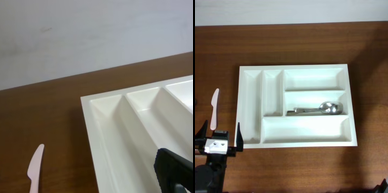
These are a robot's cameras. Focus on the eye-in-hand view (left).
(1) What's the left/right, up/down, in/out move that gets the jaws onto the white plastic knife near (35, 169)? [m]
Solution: Left by 0.067 m, down by 0.175 m, forward by 0.146 m.
